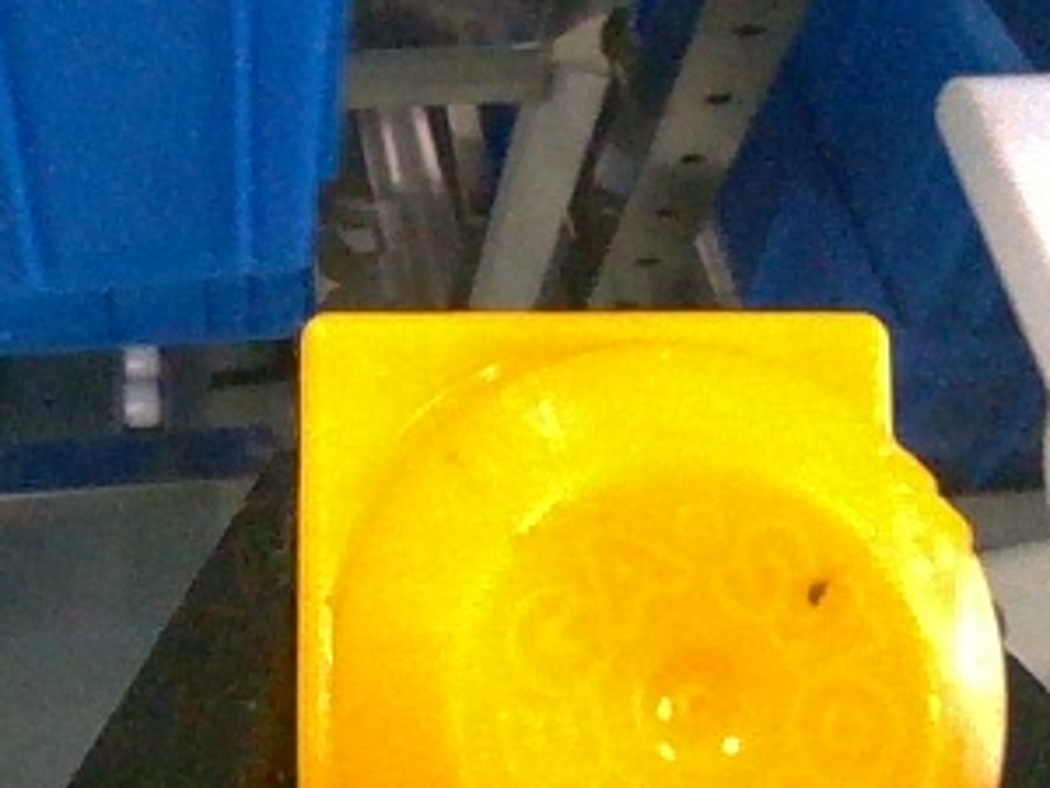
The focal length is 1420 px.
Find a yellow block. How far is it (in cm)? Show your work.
Location: (638, 670)
Edges: (299, 658), (1002, 658)
Apparent size = 1002 - 299 = 703 px
True size: about 3.3 cm
Distance = focal length * true size / apparent size = 1420 * 3.3 / 703 = 6.7 cm
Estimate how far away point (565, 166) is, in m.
0.69
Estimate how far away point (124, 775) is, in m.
0.07
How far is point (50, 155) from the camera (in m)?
0.39
